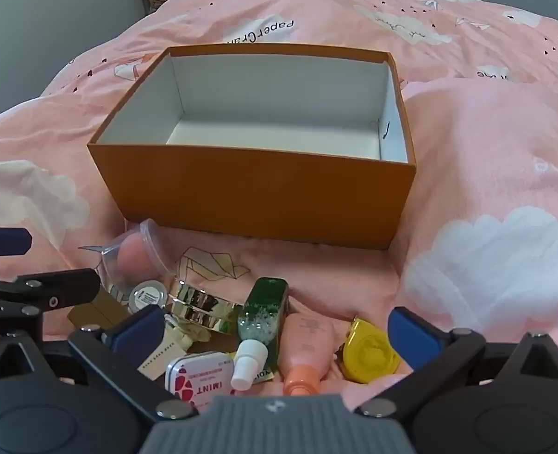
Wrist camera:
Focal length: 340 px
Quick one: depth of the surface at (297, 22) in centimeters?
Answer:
approximately 62.5 centimetres
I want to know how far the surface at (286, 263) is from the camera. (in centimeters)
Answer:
approximately 34.6 centimetres
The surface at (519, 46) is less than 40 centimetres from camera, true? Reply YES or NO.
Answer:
NO
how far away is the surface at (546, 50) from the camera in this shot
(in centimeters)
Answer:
approximately 66.0 centimetres
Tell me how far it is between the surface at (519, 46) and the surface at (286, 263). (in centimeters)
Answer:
approximately 89.6 centimetres
